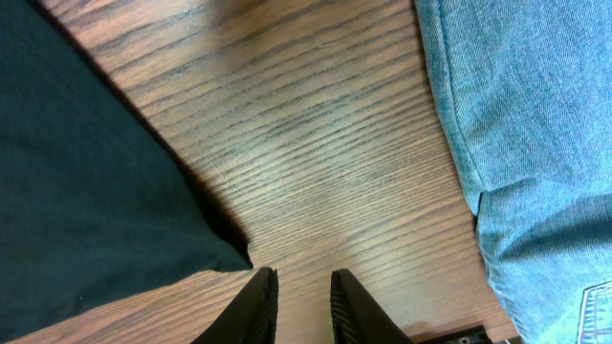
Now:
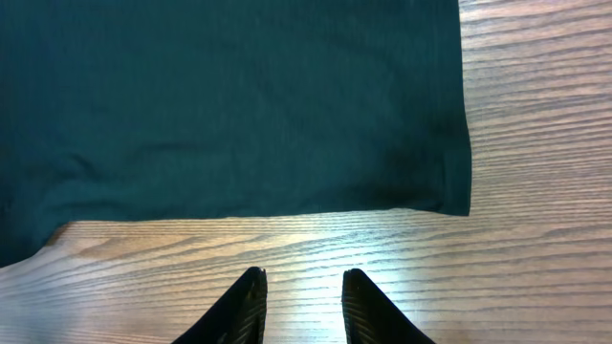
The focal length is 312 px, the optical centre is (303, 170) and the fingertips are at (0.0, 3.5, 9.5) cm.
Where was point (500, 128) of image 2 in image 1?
[244, 168]
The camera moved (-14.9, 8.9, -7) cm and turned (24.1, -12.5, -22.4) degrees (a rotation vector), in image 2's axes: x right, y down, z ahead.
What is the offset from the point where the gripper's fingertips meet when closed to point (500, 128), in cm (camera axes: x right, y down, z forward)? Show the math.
In image 1: (244, 168)
Lens distortion: small
Corrected for the turn = (244, 168) rotated by (-24.1, 12.5, 22.4) degrees = (289, 292)
Parallax in x = 289 − 500 = -211 px
Pixels from centre = 289 − 303 = -14 px
Depth = (focal length × move right − pixels from centre × move ahead) ÷ parallax = (312 × (-14.9) − (-14) × (-7)) ÷ (-211) = (-4648.8 − 98) ÷ (-211) = -4746.8 ÷ (-211) = 22.5 cm
Right of the camera ≈ 14.4 cm
Down from the camera ≈ -3.1 cm
Offset = (right, down, depth) − fingertips = (14.4, -3.1, 22.5) − (0.0, 3.5, 9.5) = (14.4, -6.6, 13.0) cm
Between the fingers? no
